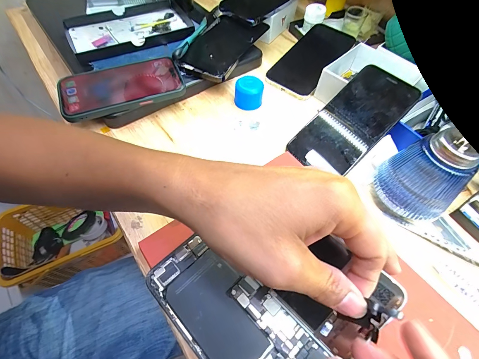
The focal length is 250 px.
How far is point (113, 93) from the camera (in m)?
0.310
